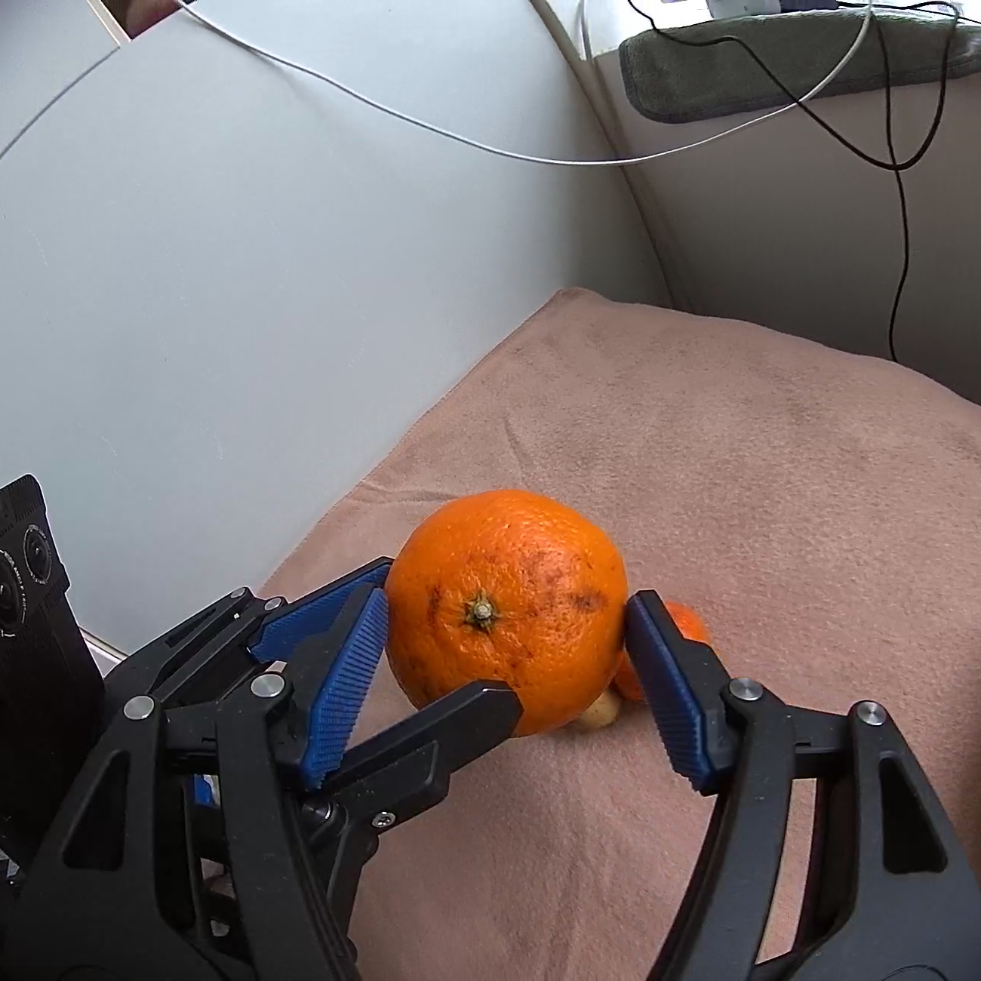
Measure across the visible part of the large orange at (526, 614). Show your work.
Actual size ≈ 6.4 cm
Opposite edges: (387, 576), (620, 640)
Size in the image = √((620 - 387)² + (640 - 576)²) = 242 px
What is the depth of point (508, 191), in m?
0.326
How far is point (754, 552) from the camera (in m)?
0.179
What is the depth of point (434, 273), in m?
0.319
